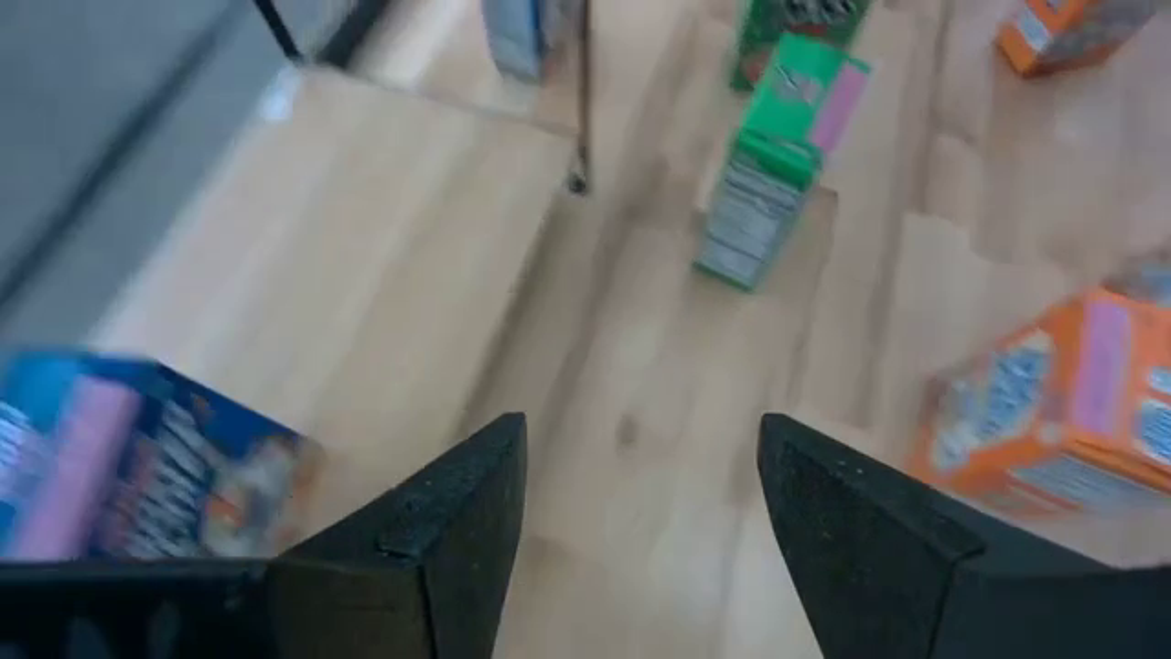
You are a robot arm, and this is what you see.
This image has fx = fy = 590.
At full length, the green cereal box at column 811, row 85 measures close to 5.2 in.
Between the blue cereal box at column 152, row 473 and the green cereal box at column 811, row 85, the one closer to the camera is the blue cereal box.
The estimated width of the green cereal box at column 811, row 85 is 1.6 in.
